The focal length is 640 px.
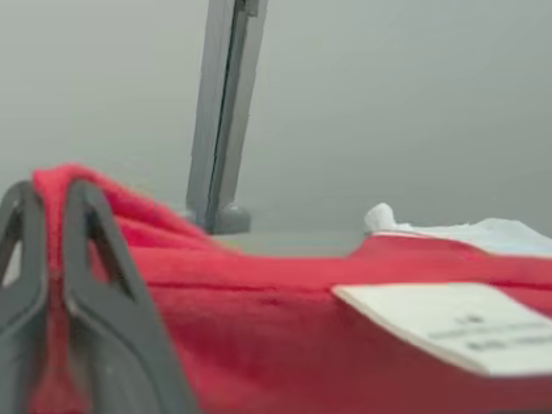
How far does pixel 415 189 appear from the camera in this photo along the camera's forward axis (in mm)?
904

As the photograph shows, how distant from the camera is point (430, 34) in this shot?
0.808m

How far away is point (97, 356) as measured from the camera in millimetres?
75

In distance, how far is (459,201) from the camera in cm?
93.5

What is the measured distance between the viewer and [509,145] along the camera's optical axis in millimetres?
922

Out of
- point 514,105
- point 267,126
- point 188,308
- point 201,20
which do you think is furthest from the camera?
point 514,105

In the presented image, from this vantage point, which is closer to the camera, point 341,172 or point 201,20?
point 201,20

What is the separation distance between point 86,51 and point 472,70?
0.465 meters

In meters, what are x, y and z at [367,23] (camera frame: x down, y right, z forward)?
(-0.206, 0.098, 0.769)

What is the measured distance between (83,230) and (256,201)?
28.77 inches

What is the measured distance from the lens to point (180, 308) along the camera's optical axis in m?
0.126

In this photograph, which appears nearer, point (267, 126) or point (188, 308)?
point (188, 308)

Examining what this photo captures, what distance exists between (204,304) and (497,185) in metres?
0.867

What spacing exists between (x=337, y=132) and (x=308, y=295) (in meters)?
0.698

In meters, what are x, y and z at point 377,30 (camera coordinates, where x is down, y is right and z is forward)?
(-0.199, 0.110, 0.779)

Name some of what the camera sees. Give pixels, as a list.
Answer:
- white care tag (477, 329)

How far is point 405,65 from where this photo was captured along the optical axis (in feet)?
2.672

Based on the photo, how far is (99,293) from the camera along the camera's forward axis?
0.081m
